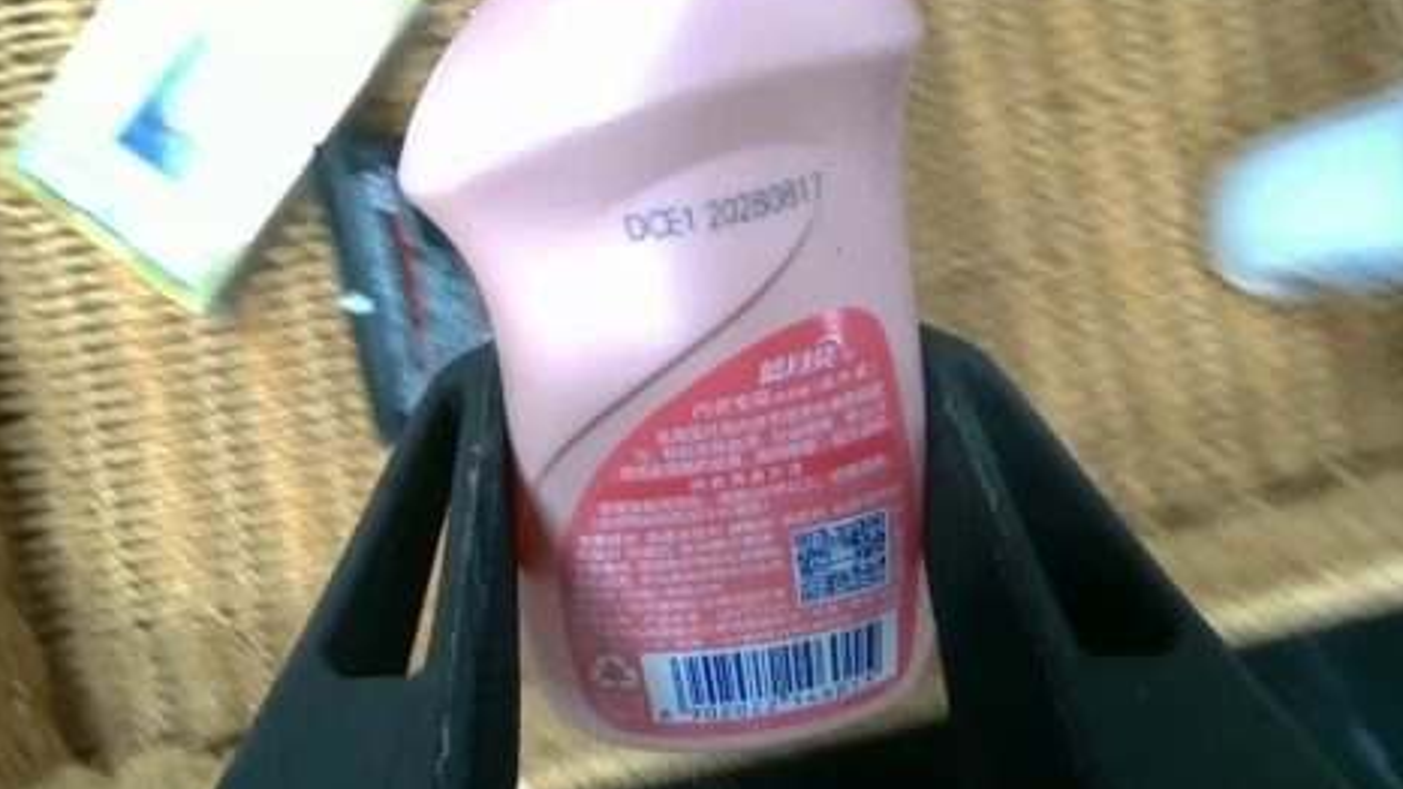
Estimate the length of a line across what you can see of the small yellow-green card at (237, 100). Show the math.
True span ≈ 6.3 cm
Endpoints: (100, 5), (315, 155)
Apparent span = sqrt((315 - 100)^2 + (155 - 5)^2) = 262 px
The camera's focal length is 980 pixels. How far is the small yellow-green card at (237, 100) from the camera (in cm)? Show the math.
Distance = focal length * true span / apparent span = 980 * 6.3 / 262 = 23.6 cm
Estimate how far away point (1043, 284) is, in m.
0.257
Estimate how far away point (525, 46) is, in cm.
8.6
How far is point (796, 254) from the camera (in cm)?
9.1
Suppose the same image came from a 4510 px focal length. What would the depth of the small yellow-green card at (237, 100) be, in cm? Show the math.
Distance = focal length * true span / apparent span = 4510 * 6.3 / 262 = 108.4 cm
